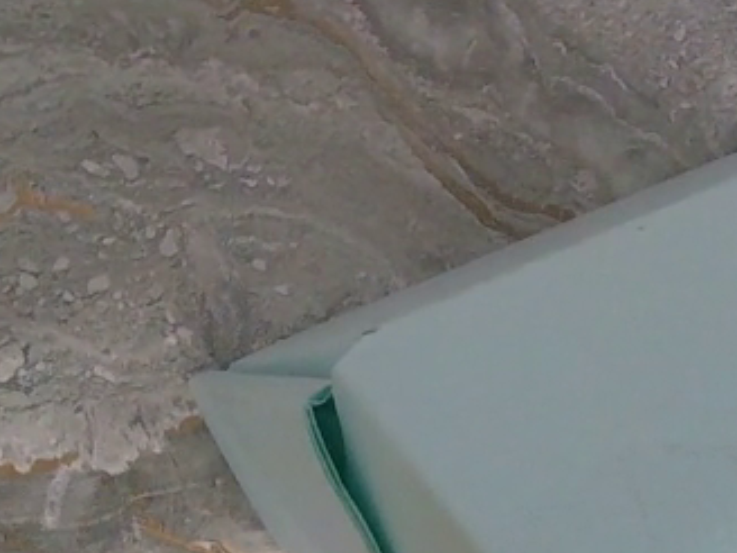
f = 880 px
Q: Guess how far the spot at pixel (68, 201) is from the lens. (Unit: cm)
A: 17.9
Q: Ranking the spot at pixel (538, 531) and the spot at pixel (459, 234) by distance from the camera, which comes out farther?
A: spot at pixel (459, 234)
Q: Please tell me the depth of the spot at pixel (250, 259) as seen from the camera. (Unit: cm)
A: 18.8
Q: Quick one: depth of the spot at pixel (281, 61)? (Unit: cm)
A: 19.4
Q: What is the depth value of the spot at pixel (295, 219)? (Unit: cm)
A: 19.2
